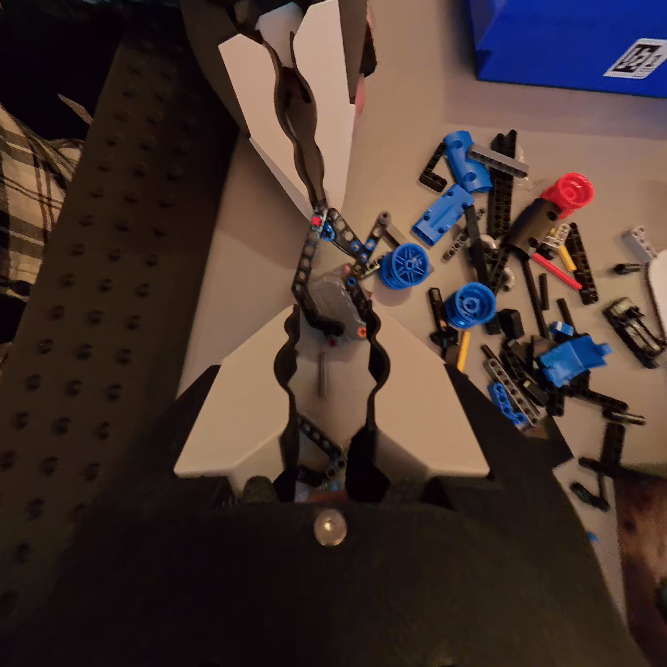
Q: Which is nearer in depth, the point at x=364, y=475 or the point at x=525, y=176? Answer in JSON.
A: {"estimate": "point at x=364, y=475"}
Q: Give me the difference in range between the point at x=404, y=209 and the point at x=382, y=437, the first being farther. Answer in centimetres. A rough figure will do. Answer in JSON.
A: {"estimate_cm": 16}
Q: Ranking the point at x=635, y=259 and the point at x=99, y=409 by distance from the camera, which comes out farther? Answer in JSON.
A: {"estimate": "point at x=635, y=259"}
Q: depth of the point at x=540, y=219
Answer in centimetres. A rough figure will do. Answer in JSON.
A: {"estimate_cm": 23}
Q: Give an estimate of the distance between the point at x=364, y=475 and the point at x=540, y=219. Answer in centimetres. A rough figure will do. Answer in JSON.
A: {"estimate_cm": 24}
Q: I'm wondering how far the point at x=99, y=409 is from the point at x=525, y=176. Answer in centimetres. A rough figure will do. Answer in JSON.
A: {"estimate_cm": 36}
